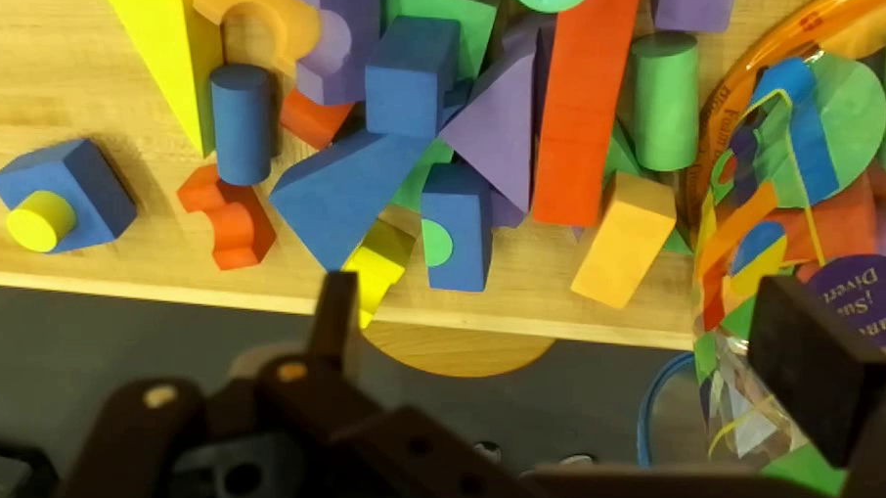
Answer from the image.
Tell me how wide the smaller yellow block located at (40, 218) is.

~1.9 inches.

